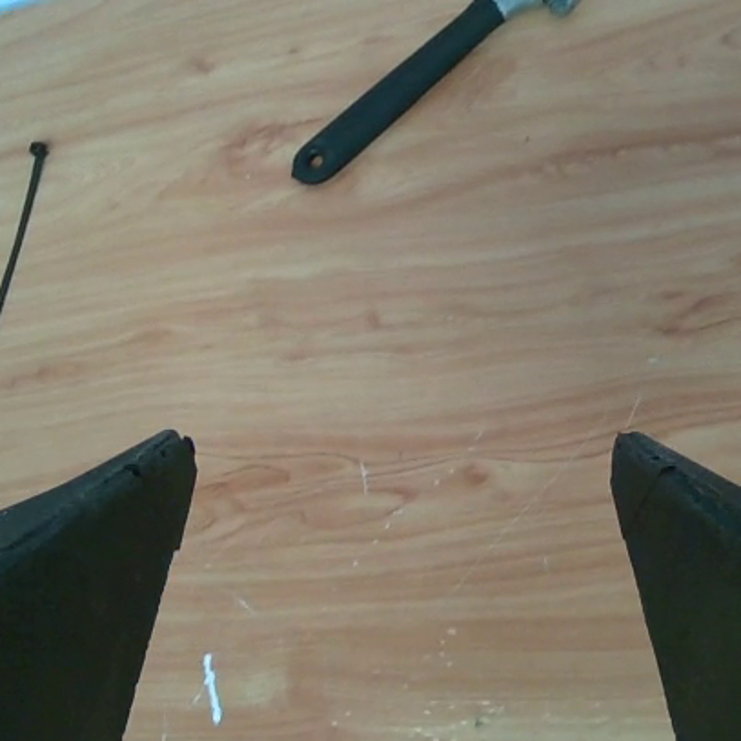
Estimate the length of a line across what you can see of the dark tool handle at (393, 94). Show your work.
True span ~ 12.9 cm
Endpoints: (297, 179), (495, 7)
Span in pixels = sqrt((495 - 297)**2 + (179 - 7)**2) = 262 px
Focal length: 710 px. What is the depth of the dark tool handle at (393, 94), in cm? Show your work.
Distance from the camera = focal length * true span / span in pixels = 710 * 12.9 / 262 = 35.0 cm
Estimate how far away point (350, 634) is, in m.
0.28
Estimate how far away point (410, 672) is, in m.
0.27
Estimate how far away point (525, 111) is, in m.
0.33
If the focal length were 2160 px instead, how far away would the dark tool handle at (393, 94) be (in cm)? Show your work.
Distance from the camera = focal length * true span / span in pixels = 2160 * 12.9 / 262 = 106.4 cm
